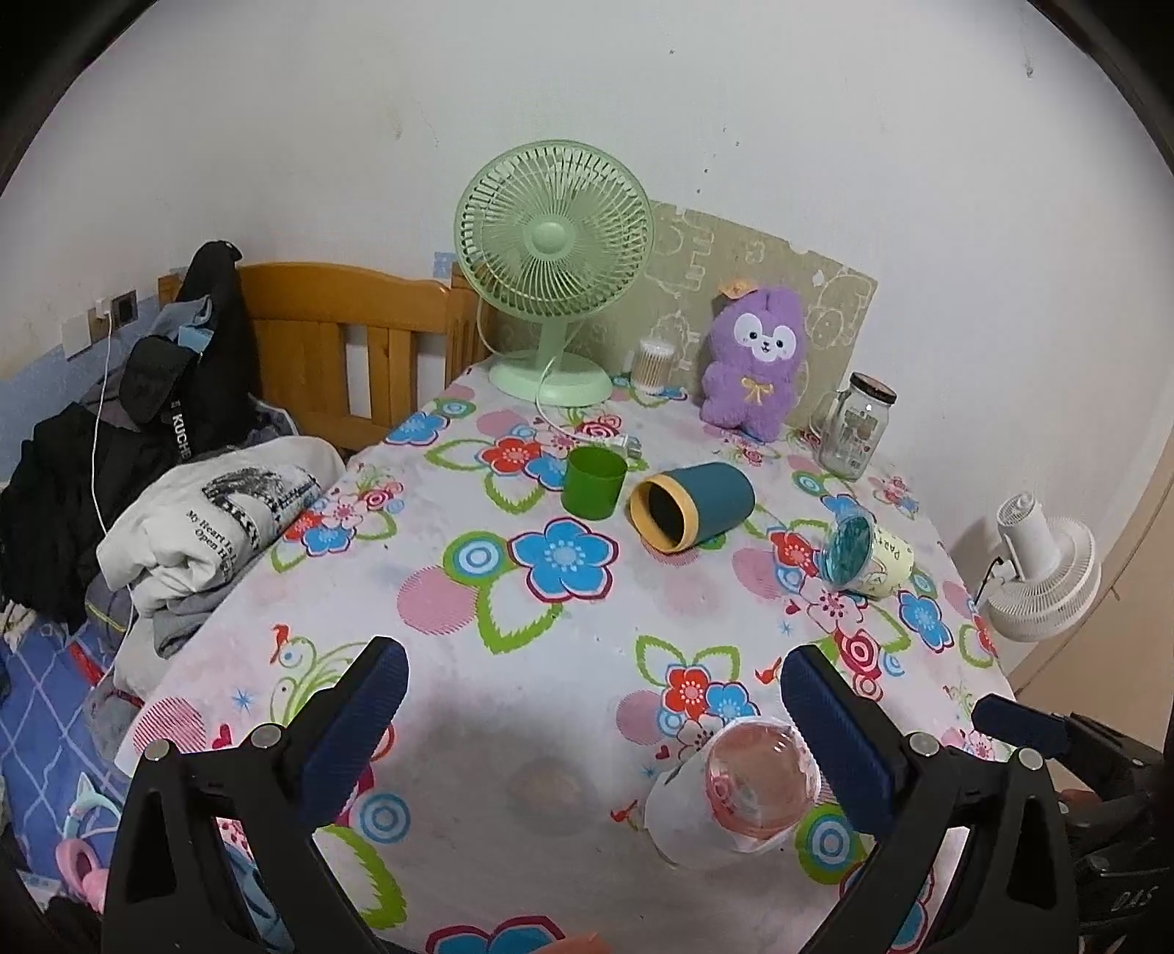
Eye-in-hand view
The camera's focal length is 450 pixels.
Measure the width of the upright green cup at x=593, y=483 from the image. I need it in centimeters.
4.8 cm.

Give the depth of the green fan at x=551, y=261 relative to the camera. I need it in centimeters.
42.0 cm.

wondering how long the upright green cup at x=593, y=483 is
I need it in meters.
0.070 m.

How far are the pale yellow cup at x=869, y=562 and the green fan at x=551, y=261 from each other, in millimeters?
424 mm.

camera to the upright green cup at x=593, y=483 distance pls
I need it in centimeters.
37.2 cm.

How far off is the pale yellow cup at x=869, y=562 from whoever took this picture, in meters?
0.336 m.

